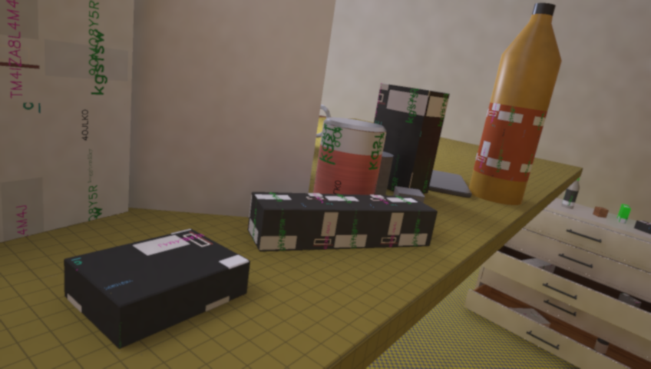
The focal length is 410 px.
Check whether the distance from the camera to the bottle at pixel (517, 111) is below 100 cm. Yes or no?
Yes
How far into the scene is the box at pixel (153, 284), counting from the camera (centimetres)? Use a full sentence.
Relative to the camera, the box at pixel (153, 284) sits at a depth of 23.6 cm.
Who is nearer to the camera, the can at pixel (349, 157) or point (324, 210)? Use a full sentence.
Between the can at pixel (349, 157) and point (324, 210), the one that comes first in depth is point (324, 210).
Give the 3D distance separating the can at pixel (349, 157) and the box at pixel (153, 284). In centimetres, please. Use a full sentence.
From the can at pixel (349, 157) to the box at pixel (153, 284) it is 26.3 cm.
The bottle at pixel (517, 111) is how far from point (280, 52) (centimetres)? Use a full sentence.
The bottle at pixel (517, 111) lies at a distance from point (280, 52) of about 41.4 cm.
